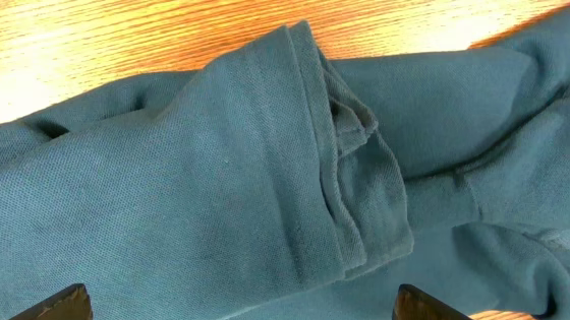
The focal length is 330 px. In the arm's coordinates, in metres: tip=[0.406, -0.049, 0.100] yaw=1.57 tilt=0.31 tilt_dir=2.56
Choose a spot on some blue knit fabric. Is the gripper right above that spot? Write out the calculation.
Blue knit fabric: pixel (214, 191)
Going straight down, the gripper lands at: (215, 215)
Gap right in the picture ≈ 0.000 m
Gap up in the picture ≈ 0.013 m
Picture right, in the arm's axes = (cos(yaw), sin(yaw)) = (cos(1.57), sin(1.57)) = (0.001, 1.000)
Picture up, in the arm's axes = (-sin(yaw), cos(yaw)) = (-1.000, 0.001)
Move = gap right × picture right + gap up × picture up = 0.000 × (0.001, 1.000) + 0.013 × (-1.000, 0.001) = (-0.013, 0.000) m
Target = tip + move = (0.406, -0.049) + (-0.013, 0.000) = (0.393, -0.049) m
Distance to move = √((-0.013)² + 0.000²) = 0.013 m
Lined up (within 0.02 m)? 0.013 < 0.02, so yes
